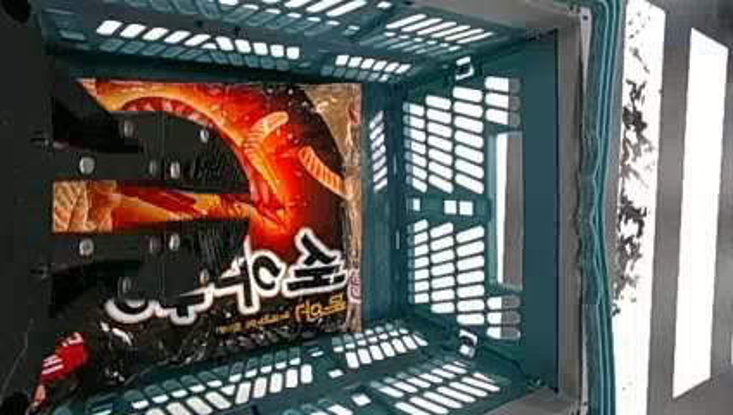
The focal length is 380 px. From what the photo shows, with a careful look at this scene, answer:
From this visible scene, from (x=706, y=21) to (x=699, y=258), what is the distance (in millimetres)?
1488

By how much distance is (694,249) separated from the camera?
235.9 cm

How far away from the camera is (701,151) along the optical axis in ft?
7.71

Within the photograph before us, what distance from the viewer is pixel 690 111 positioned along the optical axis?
7.402 ft

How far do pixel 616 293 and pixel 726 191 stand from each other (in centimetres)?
148.4

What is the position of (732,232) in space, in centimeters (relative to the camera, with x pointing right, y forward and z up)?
(260.2, 265.1, -19.2)

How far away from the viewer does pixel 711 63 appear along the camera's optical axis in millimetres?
2369

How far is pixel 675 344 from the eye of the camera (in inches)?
89.43

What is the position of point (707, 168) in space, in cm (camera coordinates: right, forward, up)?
(221.3, 241.1, 24.1)

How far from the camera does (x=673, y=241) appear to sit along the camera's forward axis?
2.21m

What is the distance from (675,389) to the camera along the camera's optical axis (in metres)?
2.30

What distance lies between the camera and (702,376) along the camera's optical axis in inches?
97.82

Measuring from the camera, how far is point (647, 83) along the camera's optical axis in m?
1.99

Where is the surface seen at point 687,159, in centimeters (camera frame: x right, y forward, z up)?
(194.6, 225.5, 27.8)
